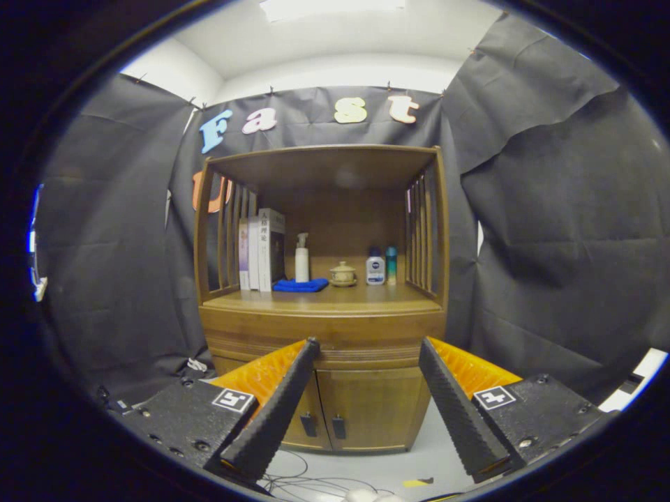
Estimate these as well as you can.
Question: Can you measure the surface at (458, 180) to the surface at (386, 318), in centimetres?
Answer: Around 104.6 centimeters, point to point.

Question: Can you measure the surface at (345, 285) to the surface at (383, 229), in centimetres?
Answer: Around 25.9 centimeters, point to point.

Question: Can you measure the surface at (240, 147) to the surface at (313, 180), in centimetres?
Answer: Around 83.2 centimeters, point to point.

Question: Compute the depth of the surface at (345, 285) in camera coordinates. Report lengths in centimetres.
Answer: It's 71.0 centimeters away.

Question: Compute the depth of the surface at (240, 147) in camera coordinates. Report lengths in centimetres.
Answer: Looks like 112.6 centimeters.

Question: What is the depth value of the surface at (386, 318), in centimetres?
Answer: Its depth is about 41.1 centimeters.

